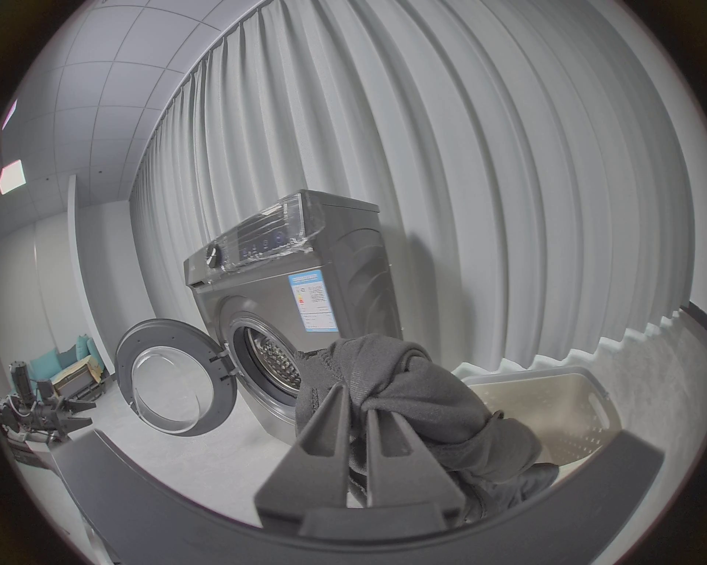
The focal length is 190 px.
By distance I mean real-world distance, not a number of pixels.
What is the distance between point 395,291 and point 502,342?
0.562 m

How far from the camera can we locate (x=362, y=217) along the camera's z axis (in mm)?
482

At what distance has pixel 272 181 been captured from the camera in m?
0.939

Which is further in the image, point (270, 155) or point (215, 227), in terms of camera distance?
point (215, 227)

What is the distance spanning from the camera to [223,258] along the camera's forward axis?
0.392m

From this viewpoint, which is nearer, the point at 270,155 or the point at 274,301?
the point at 274,301

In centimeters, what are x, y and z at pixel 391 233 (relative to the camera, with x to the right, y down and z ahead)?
(15.7, -20.2, 78.3)

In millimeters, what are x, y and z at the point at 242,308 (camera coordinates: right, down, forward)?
(-285, 69, 443)

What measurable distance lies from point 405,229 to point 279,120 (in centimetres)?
88.1

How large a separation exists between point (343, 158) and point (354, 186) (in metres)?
0.148

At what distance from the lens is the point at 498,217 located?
23.45 inches

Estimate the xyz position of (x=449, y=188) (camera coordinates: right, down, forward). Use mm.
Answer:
(391, -383, 692)

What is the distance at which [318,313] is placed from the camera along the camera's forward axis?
0.326 meters

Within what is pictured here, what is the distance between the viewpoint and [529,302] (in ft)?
2.048

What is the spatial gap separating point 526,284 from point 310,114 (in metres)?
1.211

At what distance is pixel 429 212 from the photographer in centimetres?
67.7

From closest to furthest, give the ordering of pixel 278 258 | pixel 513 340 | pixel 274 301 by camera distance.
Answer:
1. pixel 278 258
2. pixel 274 301
3. pixel 513 340

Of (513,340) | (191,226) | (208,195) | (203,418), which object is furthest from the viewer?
(191,226)

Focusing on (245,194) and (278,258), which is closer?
(278,258)

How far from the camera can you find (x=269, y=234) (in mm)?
313

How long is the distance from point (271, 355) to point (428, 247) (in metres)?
0.695

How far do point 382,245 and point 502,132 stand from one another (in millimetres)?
658

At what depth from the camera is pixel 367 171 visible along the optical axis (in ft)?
2.330
